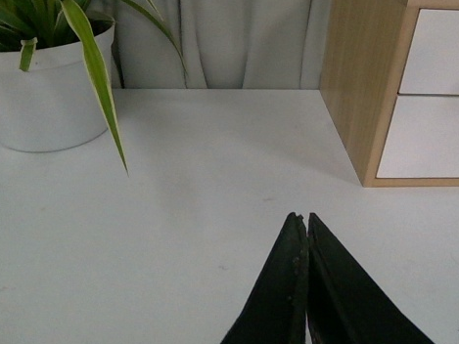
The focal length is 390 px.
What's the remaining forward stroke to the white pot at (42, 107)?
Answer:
0.319 meters
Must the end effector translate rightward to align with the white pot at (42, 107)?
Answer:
no
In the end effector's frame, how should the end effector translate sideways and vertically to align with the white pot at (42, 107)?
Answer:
left 0.250 meters, then down 0.106 meters
